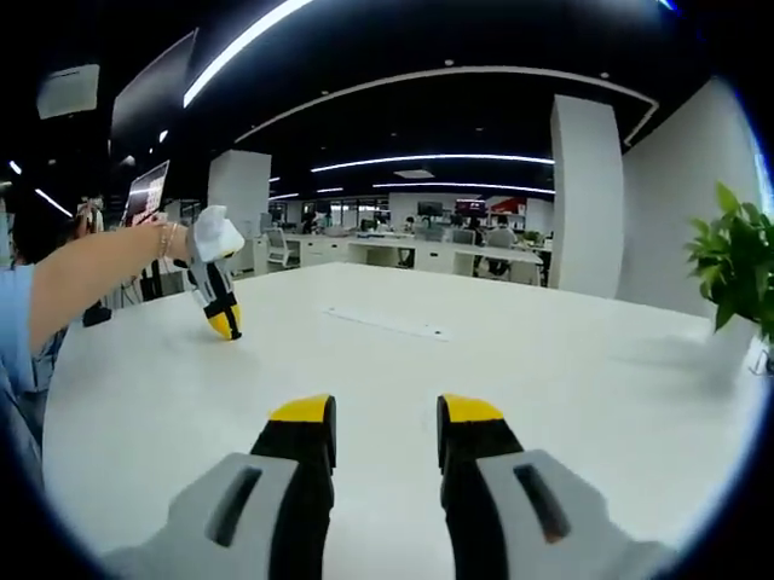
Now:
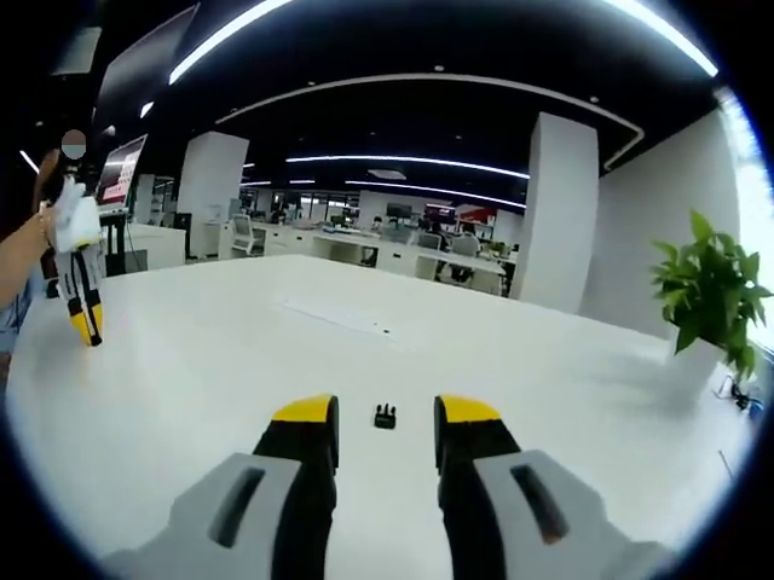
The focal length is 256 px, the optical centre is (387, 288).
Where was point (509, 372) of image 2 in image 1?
[551, 364]
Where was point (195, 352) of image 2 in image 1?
[238, 365]
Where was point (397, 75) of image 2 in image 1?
[408, 74]
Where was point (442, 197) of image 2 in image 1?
[470, 191]
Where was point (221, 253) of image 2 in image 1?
[257, 267]
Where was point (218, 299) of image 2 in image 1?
[258, 312]
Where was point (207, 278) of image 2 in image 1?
[245, 294]
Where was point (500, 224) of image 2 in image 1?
[531, 212]
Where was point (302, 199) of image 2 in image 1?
[332, 207]
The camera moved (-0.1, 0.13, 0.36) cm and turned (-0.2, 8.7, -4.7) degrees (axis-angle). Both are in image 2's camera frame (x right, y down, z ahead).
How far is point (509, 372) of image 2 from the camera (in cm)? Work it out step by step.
Same point in image 1: (551, 364)
Lens distortion: too large to triangulate
Depth ≈ 35.0 cm
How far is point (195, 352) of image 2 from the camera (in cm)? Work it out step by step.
Same point in image 1: (238, 365)
Lens distortion: too large to triangulate
Depth ≈ 24.9 cm
